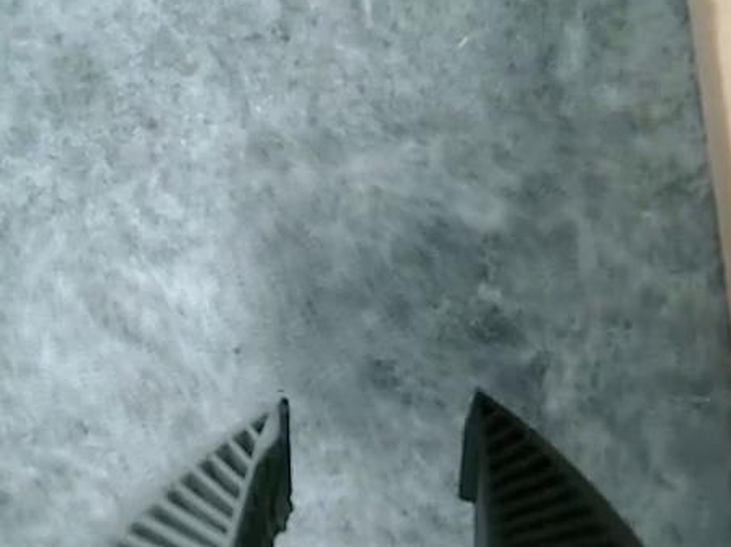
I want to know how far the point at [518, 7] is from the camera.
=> Somewhere near 5.2in.
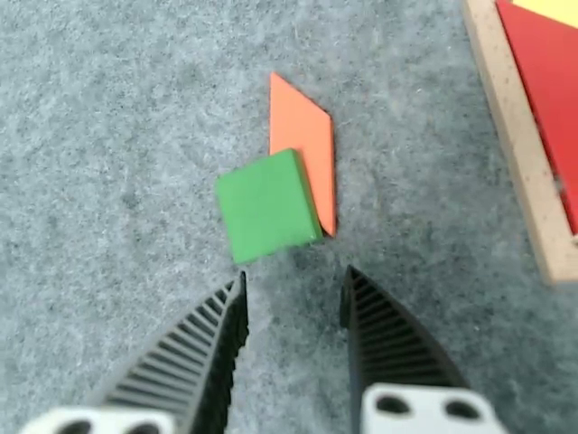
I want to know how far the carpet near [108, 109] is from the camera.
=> Somewhere near 7.7in.
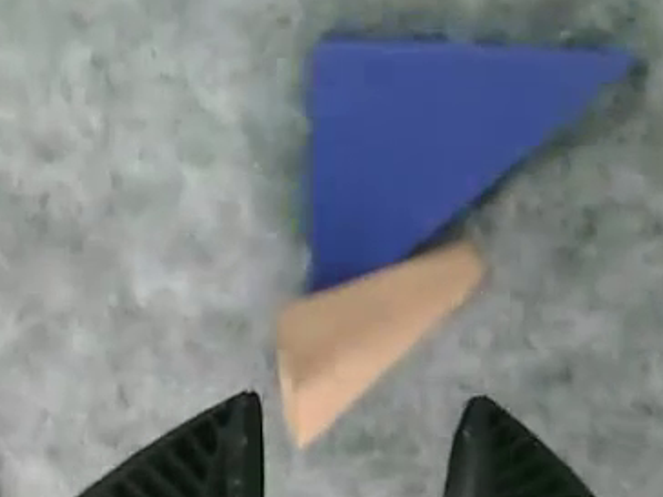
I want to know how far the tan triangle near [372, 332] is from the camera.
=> Somewhere near 5.2in.
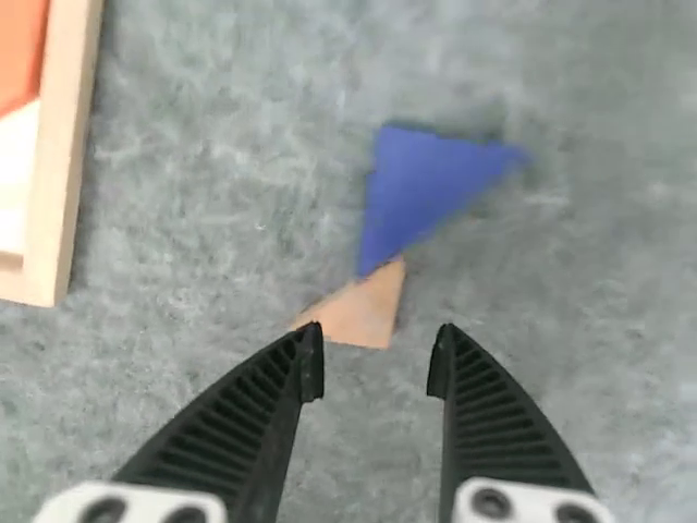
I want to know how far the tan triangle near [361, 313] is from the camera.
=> Somewhere near 6.4in.
